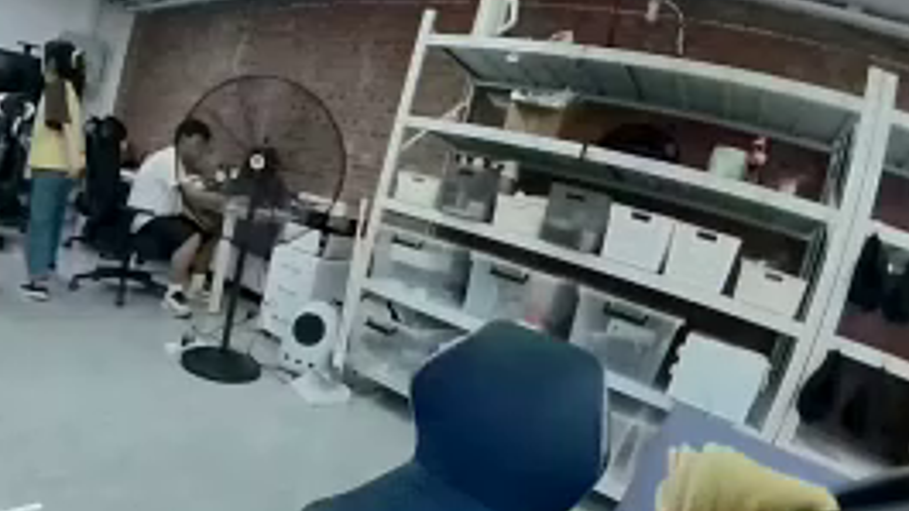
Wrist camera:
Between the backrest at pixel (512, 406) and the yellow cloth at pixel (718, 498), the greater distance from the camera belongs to the backrest.
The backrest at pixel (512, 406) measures 44.6 centimetres across.
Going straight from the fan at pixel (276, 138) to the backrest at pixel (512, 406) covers 185.6 centimetres.
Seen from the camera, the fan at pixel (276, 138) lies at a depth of 238.0 centimetres.
